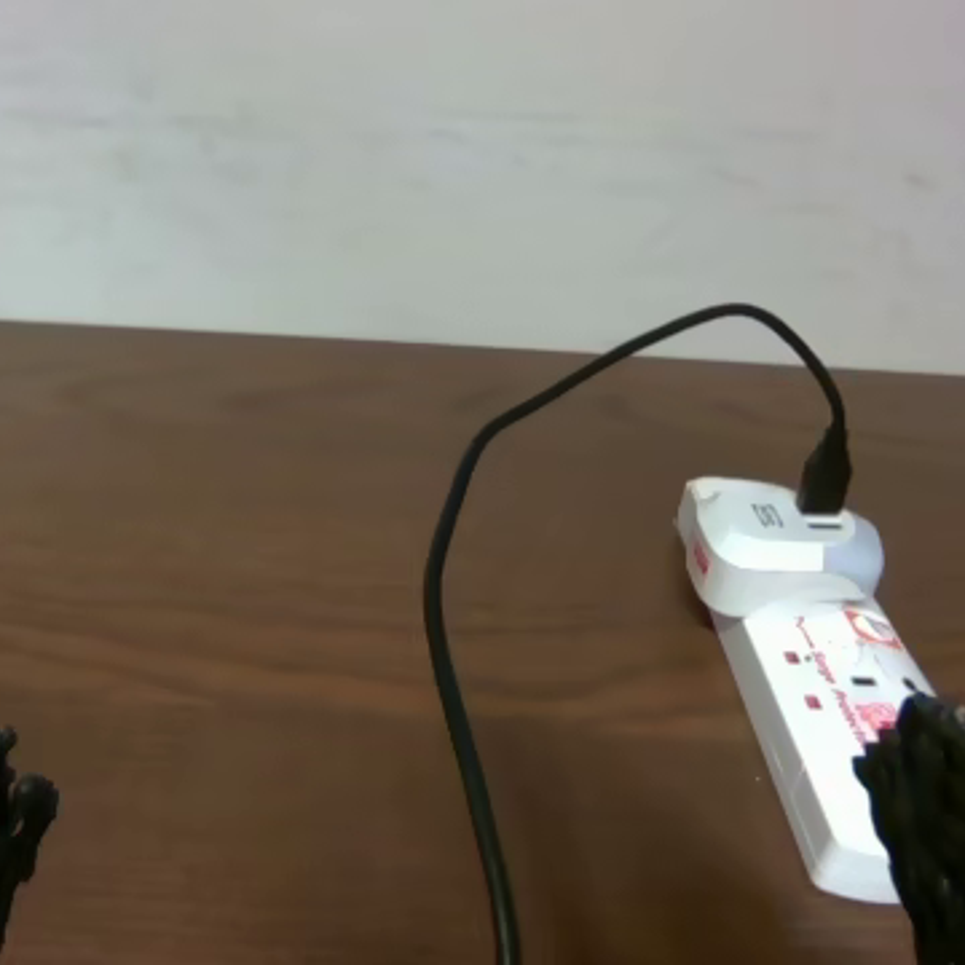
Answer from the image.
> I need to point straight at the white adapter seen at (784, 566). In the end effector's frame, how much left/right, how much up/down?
Go 0.144 metres to the right and 0.106 metres down.
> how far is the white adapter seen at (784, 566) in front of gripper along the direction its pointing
Something like 0.232 metres.
